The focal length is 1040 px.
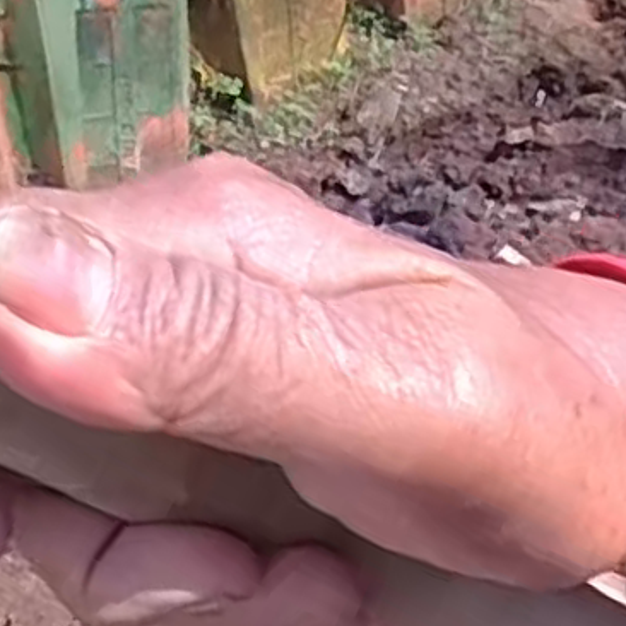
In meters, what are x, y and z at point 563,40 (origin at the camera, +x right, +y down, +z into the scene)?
(0.263, -0.286, 1.082)

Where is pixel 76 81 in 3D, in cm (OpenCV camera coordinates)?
(-21.2, -20.7, 92.1)

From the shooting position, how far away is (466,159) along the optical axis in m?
0.970

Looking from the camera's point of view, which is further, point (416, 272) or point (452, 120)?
point (452, 120)

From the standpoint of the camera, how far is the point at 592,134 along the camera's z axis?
0.969 meters

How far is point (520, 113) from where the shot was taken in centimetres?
101.2

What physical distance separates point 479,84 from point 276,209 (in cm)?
94.1

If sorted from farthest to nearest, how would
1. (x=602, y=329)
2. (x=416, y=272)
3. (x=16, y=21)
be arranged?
1. (x=16, y=21)
2. (x=602, y=329)
3. (x=416, y=272)

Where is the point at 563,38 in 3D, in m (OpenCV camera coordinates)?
(0.263, -0.287, 1.081)

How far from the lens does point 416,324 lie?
0.131 m

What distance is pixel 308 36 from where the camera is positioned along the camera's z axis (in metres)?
1.020

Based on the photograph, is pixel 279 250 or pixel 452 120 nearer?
pixel 279 250

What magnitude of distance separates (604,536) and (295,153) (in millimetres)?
844

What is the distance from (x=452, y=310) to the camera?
0.133 meters

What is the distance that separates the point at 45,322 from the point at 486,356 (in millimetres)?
54

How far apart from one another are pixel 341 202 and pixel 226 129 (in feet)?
0.521

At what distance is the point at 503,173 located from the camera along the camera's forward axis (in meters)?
0.962

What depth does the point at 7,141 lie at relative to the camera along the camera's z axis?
3.015 ft

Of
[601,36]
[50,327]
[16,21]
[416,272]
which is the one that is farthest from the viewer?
[601,36]

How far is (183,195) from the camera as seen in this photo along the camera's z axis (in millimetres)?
142

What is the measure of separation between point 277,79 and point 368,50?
0.112m

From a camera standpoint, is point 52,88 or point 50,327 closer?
point 50,327
